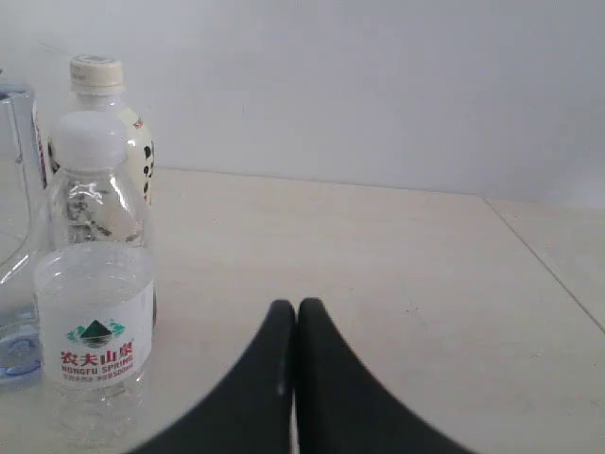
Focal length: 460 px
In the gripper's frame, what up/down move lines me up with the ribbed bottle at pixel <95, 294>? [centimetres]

5.3 centimetres down

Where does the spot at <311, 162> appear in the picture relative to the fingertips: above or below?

above

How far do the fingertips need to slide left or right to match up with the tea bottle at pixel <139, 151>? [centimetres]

10.2 centimetres left

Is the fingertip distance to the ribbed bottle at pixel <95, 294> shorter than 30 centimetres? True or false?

true

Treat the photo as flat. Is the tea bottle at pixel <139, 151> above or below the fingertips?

above

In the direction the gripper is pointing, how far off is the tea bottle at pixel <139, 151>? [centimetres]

~19.6 centimetres

